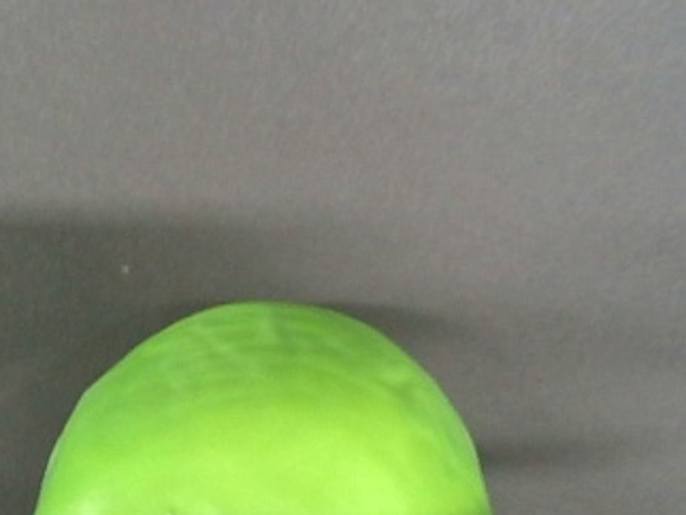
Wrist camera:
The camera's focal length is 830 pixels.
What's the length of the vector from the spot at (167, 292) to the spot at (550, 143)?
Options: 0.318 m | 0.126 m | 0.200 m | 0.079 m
0.079 m

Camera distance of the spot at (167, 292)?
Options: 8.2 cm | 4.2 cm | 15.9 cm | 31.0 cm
15.9 cm

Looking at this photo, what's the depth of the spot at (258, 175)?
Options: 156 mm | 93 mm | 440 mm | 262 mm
156 mm

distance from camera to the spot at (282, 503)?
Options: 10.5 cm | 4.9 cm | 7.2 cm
10.5 cm

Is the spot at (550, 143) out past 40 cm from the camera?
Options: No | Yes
No

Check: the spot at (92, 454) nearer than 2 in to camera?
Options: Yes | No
No

